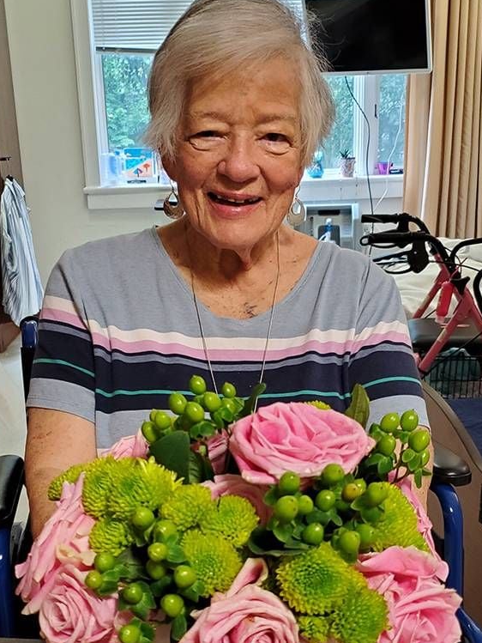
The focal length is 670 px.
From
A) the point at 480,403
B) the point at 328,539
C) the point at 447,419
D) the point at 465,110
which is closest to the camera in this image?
the point at 328,539

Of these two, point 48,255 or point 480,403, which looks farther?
point 48,255

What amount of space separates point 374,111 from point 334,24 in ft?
3.03

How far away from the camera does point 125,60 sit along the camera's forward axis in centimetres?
387

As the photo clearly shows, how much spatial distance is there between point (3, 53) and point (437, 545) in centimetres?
337

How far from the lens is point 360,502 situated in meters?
0.42

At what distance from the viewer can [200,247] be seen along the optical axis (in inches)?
44.6

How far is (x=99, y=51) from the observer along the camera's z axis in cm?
370

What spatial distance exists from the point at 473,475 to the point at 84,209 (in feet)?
9.82

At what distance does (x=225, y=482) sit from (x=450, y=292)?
186cm

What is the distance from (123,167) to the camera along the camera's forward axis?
3.99m

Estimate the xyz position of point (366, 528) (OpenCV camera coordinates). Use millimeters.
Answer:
(79, 129, 416)

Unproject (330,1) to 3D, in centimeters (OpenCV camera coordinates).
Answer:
(43, -153, 320)

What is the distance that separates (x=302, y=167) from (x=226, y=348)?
32 cm

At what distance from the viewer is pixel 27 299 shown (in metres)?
3.36

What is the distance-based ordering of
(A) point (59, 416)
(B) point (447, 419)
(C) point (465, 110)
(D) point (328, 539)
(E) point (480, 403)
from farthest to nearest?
(C) point (465, 110)
(E) point (480, 403)
(B) point (447, 419)
(A) point (59, 416)
(D) point (328, 539)

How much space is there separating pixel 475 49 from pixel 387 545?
12.2 feet

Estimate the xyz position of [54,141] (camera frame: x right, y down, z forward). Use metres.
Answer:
(-1.06, -1.02, 3.76)

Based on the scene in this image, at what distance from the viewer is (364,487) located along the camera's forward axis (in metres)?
0.43

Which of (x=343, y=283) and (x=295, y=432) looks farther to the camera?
(x=343, y=283)

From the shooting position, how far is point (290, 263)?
1157 mm

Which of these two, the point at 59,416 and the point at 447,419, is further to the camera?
the point at 447,419

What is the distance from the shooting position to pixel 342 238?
3823 mm
